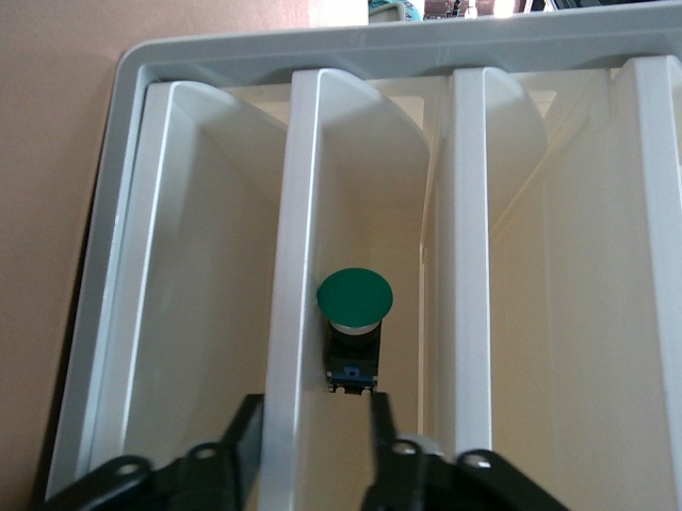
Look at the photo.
How much more distant from the viewpoint is the point at (325, 265) than the point at (115, 456) in centimetres? Just the number.
=> 6.8
How much more distant from the viewpoint is the button near (355, 296) than the point at (237, 459) in centimetres? Just the number.
=> 8.5
How much more distant from the viewpoint is the point at (28, 467) than the point at (480, 460) in centimetres? Just the number.
=> 4.0
